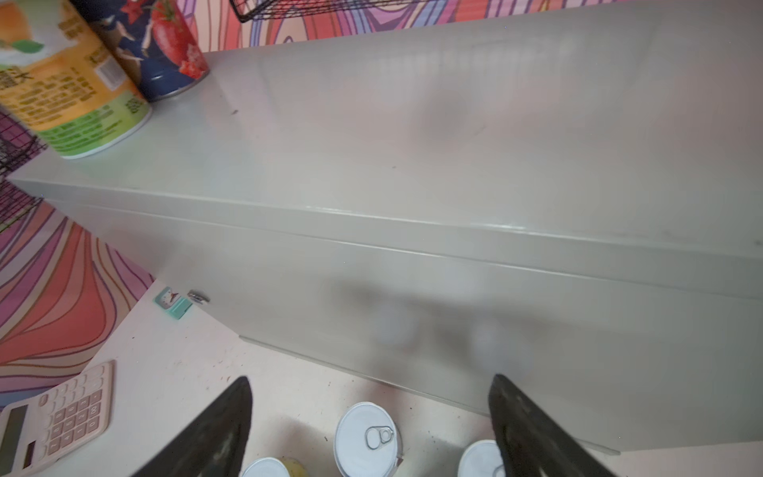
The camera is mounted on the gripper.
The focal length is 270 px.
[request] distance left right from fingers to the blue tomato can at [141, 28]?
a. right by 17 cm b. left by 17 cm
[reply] b. left by 17 cm
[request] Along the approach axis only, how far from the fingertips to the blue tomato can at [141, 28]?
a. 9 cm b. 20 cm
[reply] b. 20 cm
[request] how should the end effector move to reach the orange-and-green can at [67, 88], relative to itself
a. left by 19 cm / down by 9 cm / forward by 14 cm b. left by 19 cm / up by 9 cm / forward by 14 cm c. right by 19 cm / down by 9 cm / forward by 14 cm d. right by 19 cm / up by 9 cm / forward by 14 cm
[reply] b. left by 19 cm / up by 9 cm / forward by 14 cm
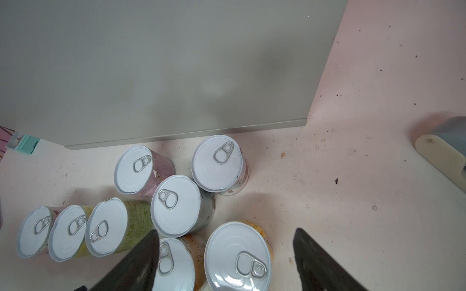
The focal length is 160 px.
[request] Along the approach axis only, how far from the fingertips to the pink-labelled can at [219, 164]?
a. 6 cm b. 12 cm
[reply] b. 12 cm
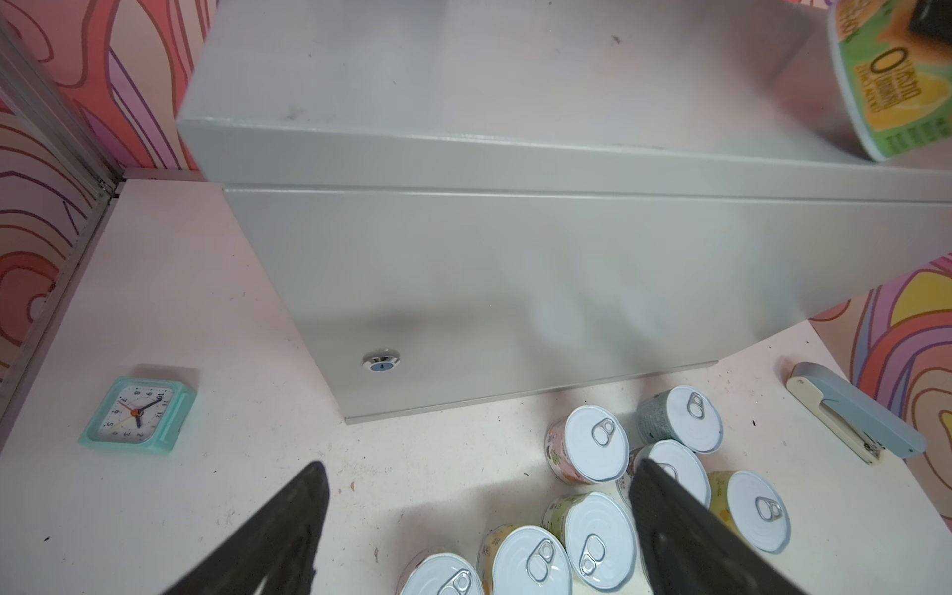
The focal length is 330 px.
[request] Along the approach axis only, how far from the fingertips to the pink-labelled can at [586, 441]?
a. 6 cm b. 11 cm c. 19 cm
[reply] c. 19 cm
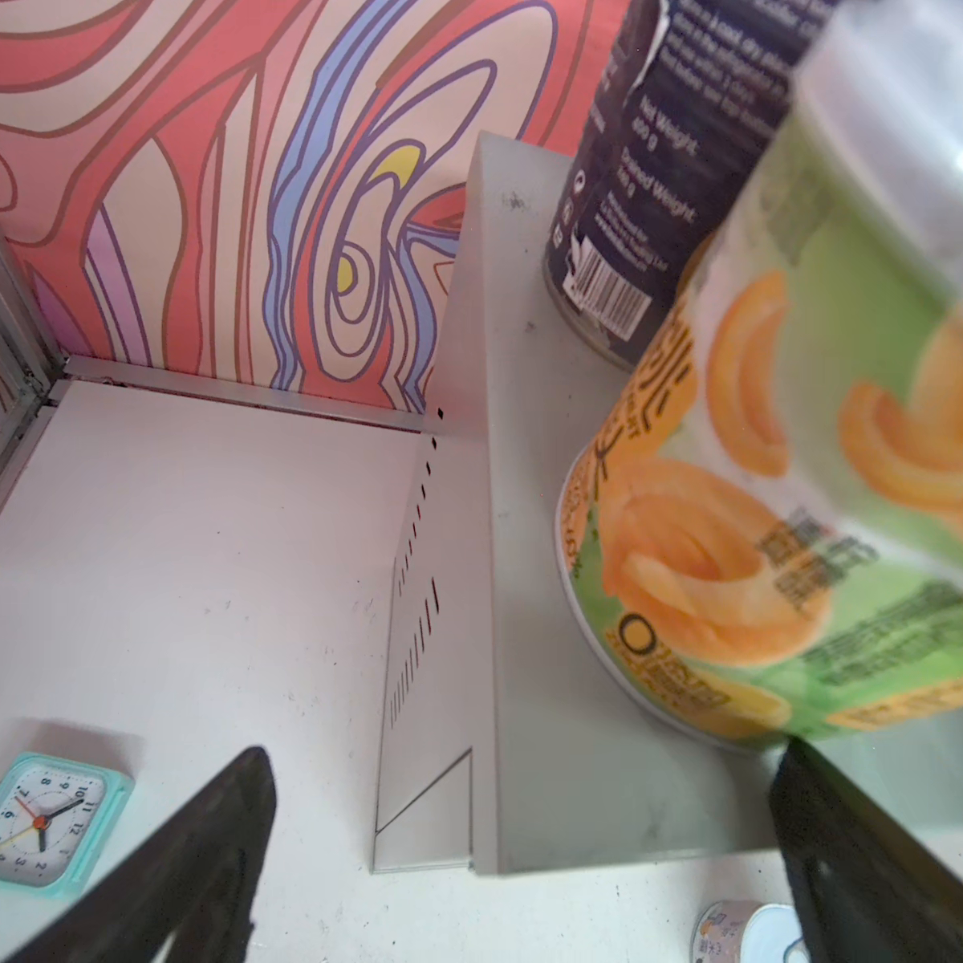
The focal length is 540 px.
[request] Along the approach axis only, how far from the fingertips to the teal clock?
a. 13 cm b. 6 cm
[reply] a. 13 cm
